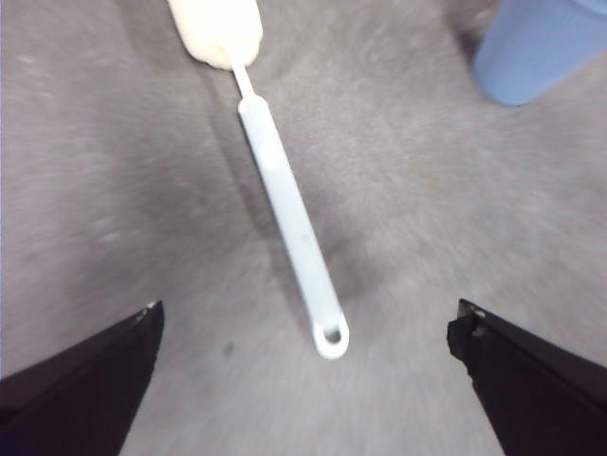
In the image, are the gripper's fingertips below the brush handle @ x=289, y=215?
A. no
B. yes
B

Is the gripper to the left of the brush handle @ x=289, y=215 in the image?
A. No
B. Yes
A

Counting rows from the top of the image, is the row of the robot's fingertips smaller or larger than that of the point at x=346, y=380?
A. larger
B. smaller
B

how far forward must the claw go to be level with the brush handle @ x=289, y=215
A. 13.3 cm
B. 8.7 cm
A

